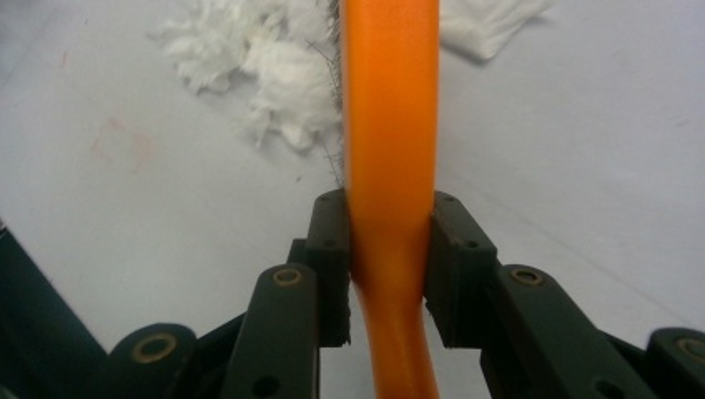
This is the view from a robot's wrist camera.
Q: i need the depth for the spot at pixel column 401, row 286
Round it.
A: 9 centimeters
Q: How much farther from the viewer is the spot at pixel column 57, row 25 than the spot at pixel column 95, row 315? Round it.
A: 5 centimeters
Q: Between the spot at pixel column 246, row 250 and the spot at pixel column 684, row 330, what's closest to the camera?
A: the spot at pixel column 684, row 330
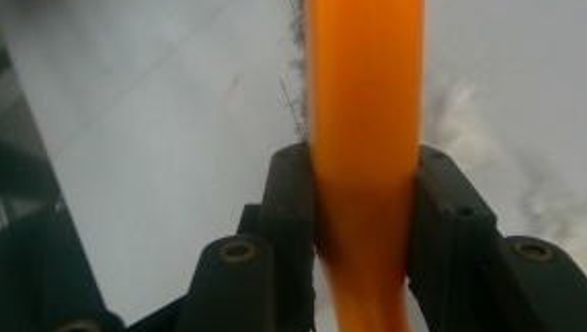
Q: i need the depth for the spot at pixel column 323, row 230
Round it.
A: 10 centimeters
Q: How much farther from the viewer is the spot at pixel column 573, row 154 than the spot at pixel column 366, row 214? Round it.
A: 6 centimeters
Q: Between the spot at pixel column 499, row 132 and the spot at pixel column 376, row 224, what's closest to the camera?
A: the spot at pixel column 376, row 224
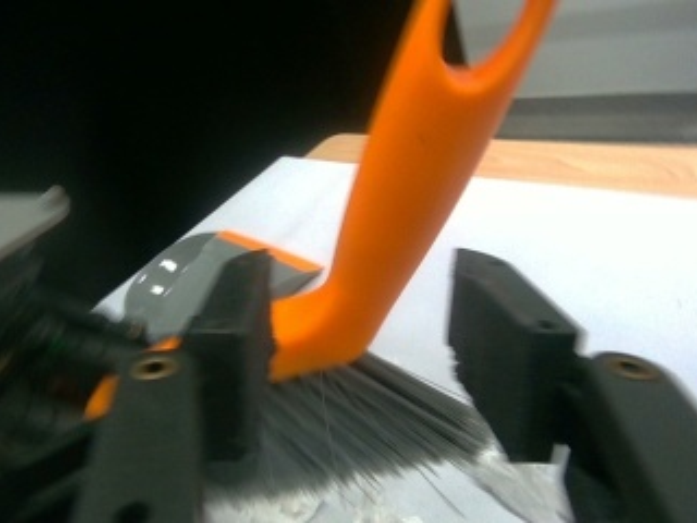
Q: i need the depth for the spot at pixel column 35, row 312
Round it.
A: 18 centimeters
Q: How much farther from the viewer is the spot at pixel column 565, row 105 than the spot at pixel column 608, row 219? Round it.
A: 135 centimeters
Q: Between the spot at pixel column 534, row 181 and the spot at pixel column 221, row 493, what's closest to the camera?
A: the spot at pixel column 221, row 493
